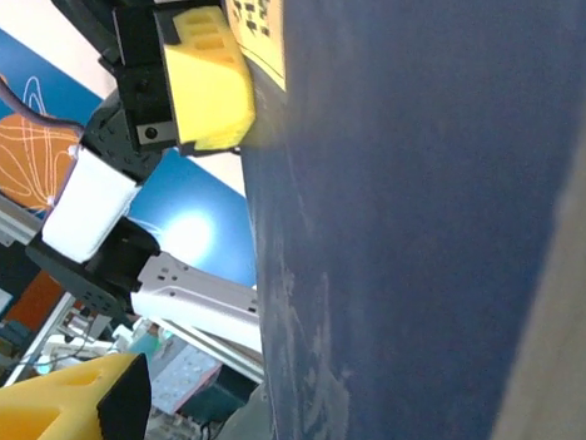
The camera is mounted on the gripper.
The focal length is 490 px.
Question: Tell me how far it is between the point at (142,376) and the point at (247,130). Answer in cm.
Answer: 9.8 cm

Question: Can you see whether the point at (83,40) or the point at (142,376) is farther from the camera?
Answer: The point at (83,40)

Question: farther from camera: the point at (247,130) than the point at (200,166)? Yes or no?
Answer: No

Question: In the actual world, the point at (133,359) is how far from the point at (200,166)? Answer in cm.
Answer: 69.9 cm

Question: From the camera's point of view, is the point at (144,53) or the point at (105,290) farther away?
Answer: The point at (105,290)

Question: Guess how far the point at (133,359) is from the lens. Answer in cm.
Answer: 8.6 cm

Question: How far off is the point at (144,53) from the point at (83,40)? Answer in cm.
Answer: 56.6 cm

